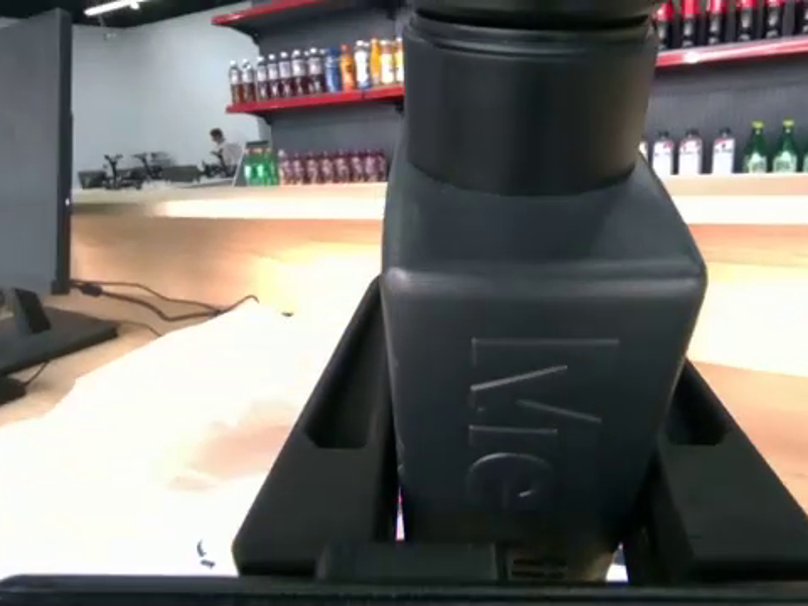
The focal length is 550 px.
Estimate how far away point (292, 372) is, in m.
0.429
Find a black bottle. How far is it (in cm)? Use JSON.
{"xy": [544, 276], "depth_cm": 5.9}
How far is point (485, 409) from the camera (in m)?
0.069
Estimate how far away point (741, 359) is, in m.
0.517
